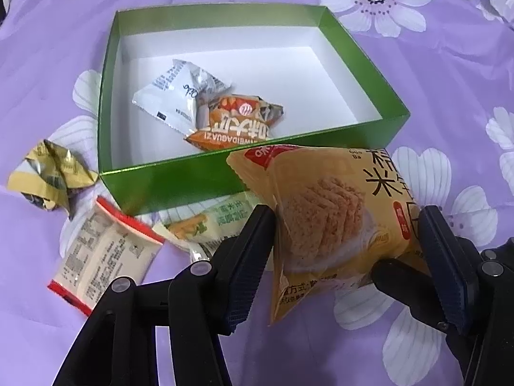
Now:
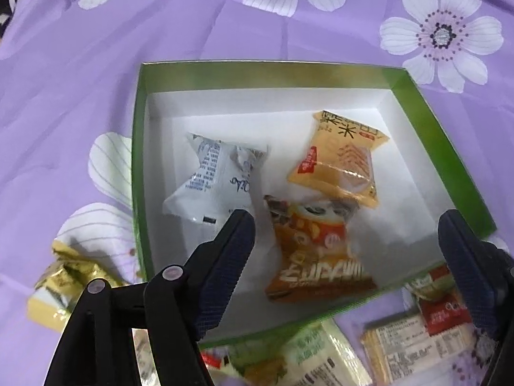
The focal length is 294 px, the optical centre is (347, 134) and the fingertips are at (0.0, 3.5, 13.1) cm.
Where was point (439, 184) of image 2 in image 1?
[365, 99]
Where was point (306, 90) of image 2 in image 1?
[246, 28]
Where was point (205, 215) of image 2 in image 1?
[159, 112]
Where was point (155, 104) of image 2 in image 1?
[126, 46]
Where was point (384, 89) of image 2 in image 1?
[312, 27]
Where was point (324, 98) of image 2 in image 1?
[261, 36]
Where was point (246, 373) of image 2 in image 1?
[172, 229]
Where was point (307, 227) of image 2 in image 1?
[228, 102]
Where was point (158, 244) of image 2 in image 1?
[119, 138]
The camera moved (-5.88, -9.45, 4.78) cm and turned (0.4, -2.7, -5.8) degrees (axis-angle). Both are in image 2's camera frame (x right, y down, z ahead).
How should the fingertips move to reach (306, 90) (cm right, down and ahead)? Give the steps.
Match in image 1: (246, 28)
Lens distortion: too large to triangulate
Estimated depth ≈ 28.5 cm
Right of the camera = (x − centre x) × depth / focal length = (306 − 347) × 28.5 / 294 = -4.0 cm
Down from the camera = (y − centre y) × depth / focal length = (90 − 134) × 28.5 / 294 = -4.3 cm
From the fingertips = (right, down, depth) − fingertips = (-4.0, -4.3, 28.5) − (0.0, 3.5, 13.1) = (-4.0, -7.8, 15.4) cm
Would closing now pinch that exact spot? no
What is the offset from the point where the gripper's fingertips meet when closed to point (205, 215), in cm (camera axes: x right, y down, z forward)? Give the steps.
Match in image 1: (159, 112)
Lens distortion: too large to triangulate
Estimated depth ≈ 18.7 cm
Right of the camera ≈ -10.2 cm
Down from the camera ≈ 5.8 cm
From the fingertips = (right, down, depth) − fingertips = (-10.2, 5.8, 18.7) − (0.0, 3.5, 13.1) = (-10.2, 2.3, 5.6) cm
Would closing now pinch that exact spot? no
